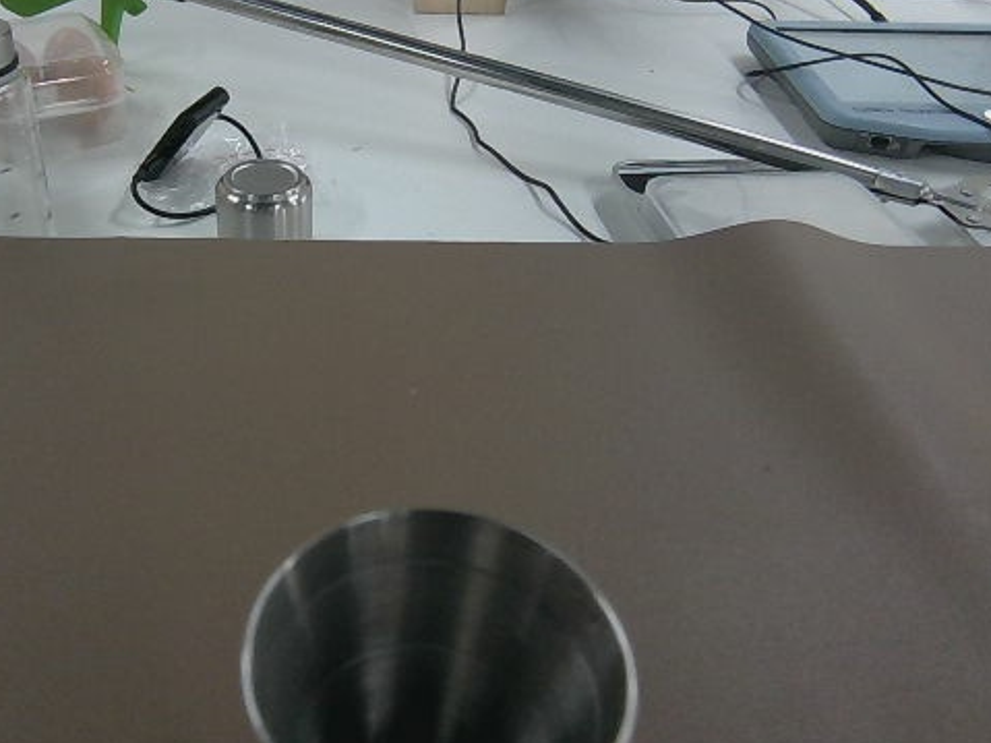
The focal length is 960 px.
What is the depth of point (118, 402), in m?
0.32
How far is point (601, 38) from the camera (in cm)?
93.3
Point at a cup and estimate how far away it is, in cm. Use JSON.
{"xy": [421, 632], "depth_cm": 14.5}
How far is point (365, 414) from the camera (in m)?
0.32
